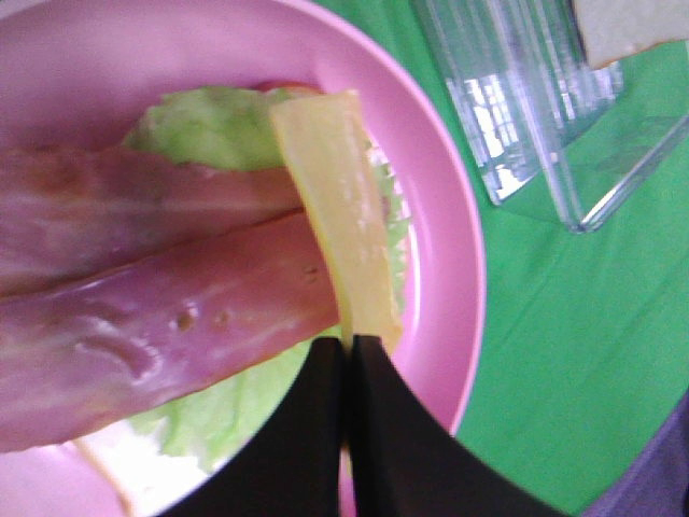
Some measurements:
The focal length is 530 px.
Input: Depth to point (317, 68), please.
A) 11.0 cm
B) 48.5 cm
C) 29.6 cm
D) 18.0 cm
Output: D
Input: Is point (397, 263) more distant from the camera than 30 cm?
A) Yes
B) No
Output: B
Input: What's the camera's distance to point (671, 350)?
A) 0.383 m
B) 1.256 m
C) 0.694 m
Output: A
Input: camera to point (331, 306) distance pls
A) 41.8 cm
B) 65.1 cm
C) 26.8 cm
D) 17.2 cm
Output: D
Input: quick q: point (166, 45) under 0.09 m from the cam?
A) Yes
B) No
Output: B
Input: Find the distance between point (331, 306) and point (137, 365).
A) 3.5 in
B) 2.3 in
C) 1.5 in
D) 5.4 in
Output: B
